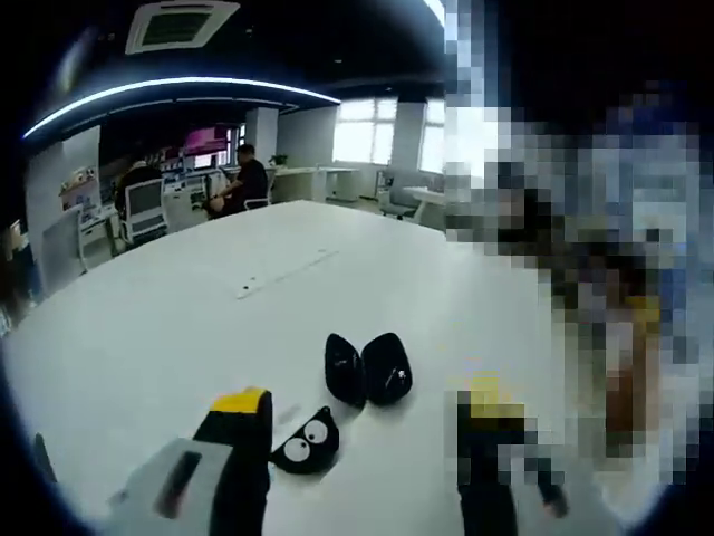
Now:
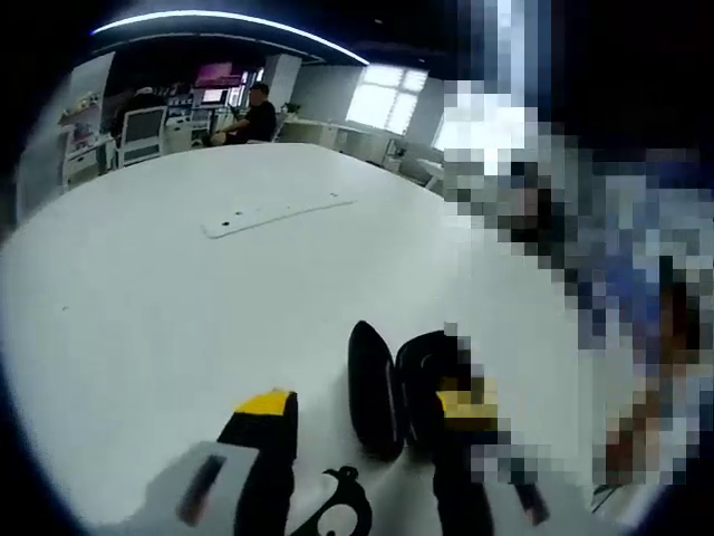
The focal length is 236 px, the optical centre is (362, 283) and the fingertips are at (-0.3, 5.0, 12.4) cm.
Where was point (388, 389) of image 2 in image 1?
[354, 372]
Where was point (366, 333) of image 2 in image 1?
[336, 341]
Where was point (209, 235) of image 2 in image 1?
[232, 297]
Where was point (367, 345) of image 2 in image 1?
[337, 348]
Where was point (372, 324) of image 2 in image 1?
[341, 335]
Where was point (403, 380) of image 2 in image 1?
[365, 365]
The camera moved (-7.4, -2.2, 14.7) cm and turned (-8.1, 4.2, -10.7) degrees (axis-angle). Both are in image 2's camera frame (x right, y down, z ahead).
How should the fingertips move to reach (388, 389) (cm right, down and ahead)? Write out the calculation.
Same point in image 1: (354, 372)
Lens distortion: too large to triangulate
Depth ≈ 12.0 cm
Right of the camera ≈ 1.4 cm
Down from the camera ≈ 5.8 cm
From the fingertips = (right, down, depth) − fingertips = (1.4, 5.8, 12.0) − (-0.3, 5.0, 12.4) = (1.7, 0.8, -0.4) cm
Is that point where the fingertips would close? yes
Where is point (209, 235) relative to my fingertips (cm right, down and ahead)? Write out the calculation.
Same point in image 1: (232, 297)
Lens distortion: too large to triangulate
Depth ≈ 23.9 cm
Right of the camera ≈ -18.7 cm
Down from the camera ≈ -5.9 cm
From the fingertips = (right, down, depth) − fingertips = (-18.7, -5.9, 23.9) − (-0.3, 5.0, 12.4) = (-18.4, -10.9, 11.5) cm
Is that point where the fingertips would close? no
